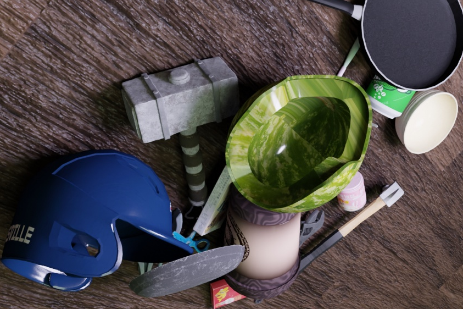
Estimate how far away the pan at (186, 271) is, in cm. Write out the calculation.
Opposite edges: (133, 291), (244, 253)
True size parallel to the image plane ≈ 22.2 cm
Apparent size = √((244 - 133)² + (291 - 253)²) = 117 px
Focal length ≈ 500 px
Distance from the camera = focal length · true size / apparent size = 500 · 22.2 / 117 = 94.9 cm
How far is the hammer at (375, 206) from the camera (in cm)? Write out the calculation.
Opposite edges: (299, 271), (399, 186)
True size parallel to the image plane ≈ 31.8 cm
Apparent size = √((399 - 299)² + (271 - 186)²) = 131 px
Distance from the camera = focal length · true size / apparent size = 500 · 31.8 / 131 = 121.4 cm
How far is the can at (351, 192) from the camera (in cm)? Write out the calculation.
Opposite edges: (357, 172), (357, 211)
True size parallel to the image plane ≈ 9.0 cm
Apparent size = 211 - 172 = 39 px
Distance from the camera = focal length · true size / apparent size = 500 · 9.0 / 39 = 115.4 cm
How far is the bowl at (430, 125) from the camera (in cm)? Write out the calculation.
Opposite edges: (453, 95), (407, 150)
True size parallel to the image plane ≈ 16.2 cm
Apparent size = √((453 - 407)² + (150 - 95)²) = 72 px
Distance from the camera = focal length · true size / apparent size = 500 · 16.2 / 72 = 112.5 cm
